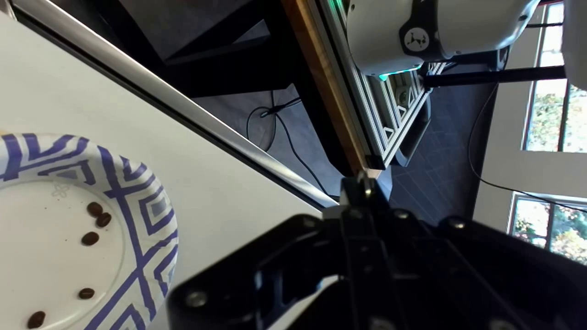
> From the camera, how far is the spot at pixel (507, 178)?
About 391.3 cm
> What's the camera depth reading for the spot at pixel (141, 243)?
About 24.1 cm
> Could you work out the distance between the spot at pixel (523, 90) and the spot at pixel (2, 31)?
About 491.9 cm
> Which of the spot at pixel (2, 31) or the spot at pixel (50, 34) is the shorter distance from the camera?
The spot at pixel (2, 31)
